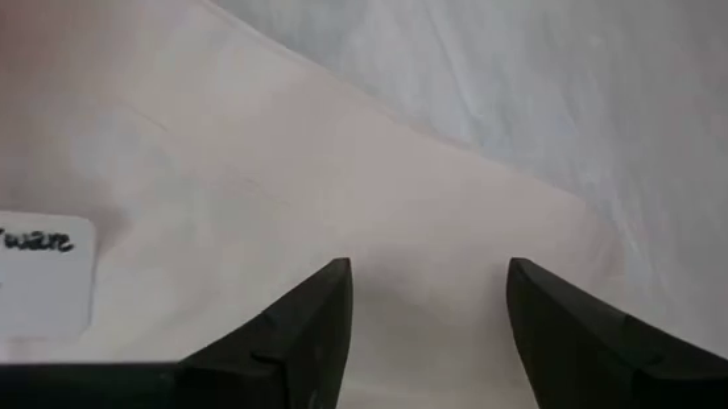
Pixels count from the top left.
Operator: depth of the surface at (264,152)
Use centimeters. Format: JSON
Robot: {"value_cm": 15.4}
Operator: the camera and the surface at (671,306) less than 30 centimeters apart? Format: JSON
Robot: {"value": true}
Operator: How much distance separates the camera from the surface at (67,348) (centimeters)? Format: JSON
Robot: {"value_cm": 14.5}
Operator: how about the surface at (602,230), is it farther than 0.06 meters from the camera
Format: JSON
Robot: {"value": true}
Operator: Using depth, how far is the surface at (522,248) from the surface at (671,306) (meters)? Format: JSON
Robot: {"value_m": 0.050}
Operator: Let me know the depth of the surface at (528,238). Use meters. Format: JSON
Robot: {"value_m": 0.137}
